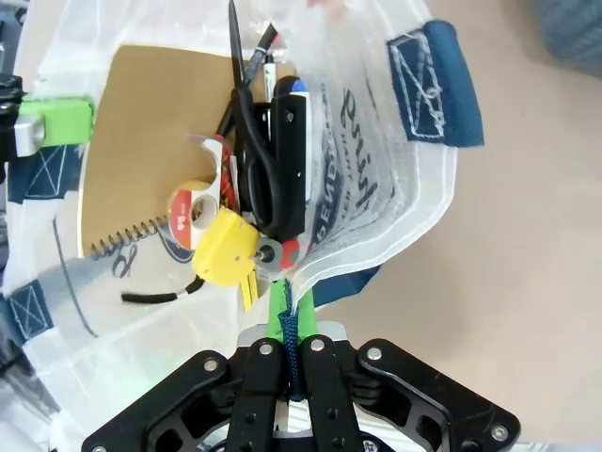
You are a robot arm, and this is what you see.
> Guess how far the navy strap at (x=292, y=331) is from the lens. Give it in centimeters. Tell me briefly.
I'd estimate 12.0 cm.
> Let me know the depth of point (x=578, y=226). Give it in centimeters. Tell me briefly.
It's 28.2 cm away.
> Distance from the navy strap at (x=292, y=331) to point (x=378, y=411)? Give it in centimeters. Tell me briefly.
It comes to 4.2 cm.
